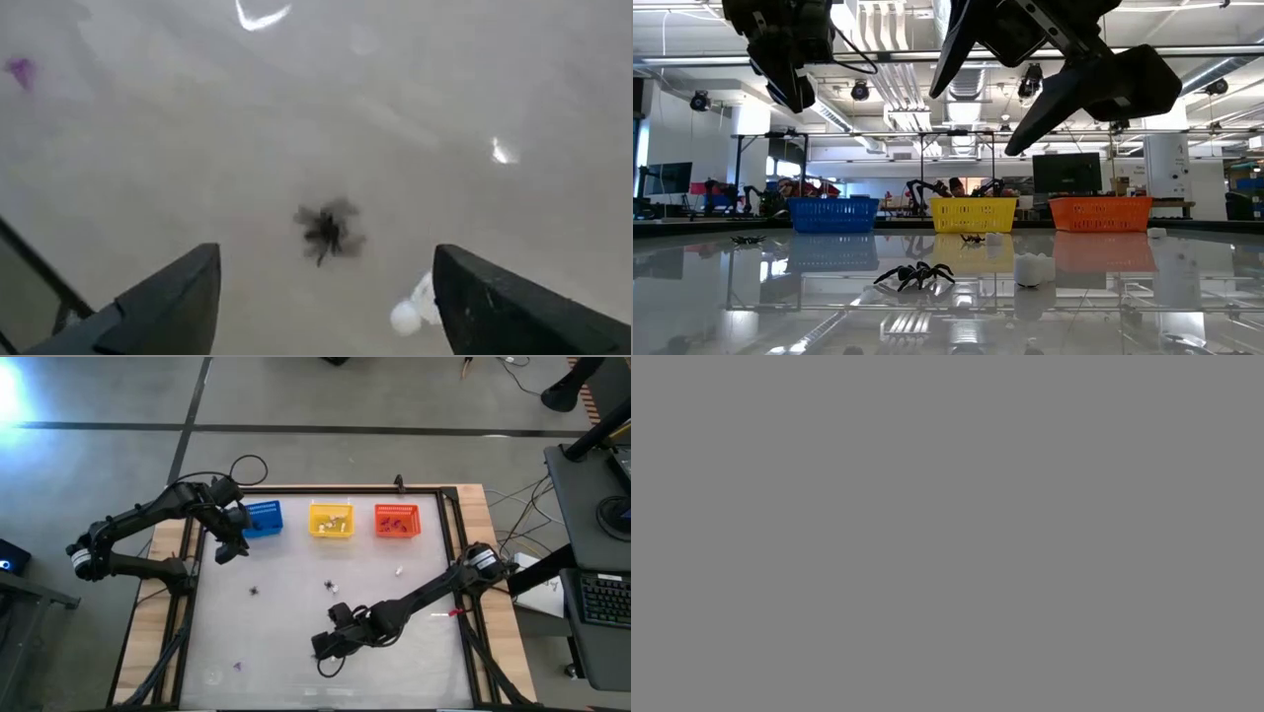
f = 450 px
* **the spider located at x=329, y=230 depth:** 197 millimeters.
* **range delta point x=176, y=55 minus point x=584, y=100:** 81 millimeters.
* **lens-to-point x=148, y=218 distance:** 252 millimeters.
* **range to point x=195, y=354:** 83 millimeters.
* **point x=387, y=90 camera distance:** 178 millimeters.
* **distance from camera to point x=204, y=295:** 88 millimeters.
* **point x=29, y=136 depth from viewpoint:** 300 millimeters.
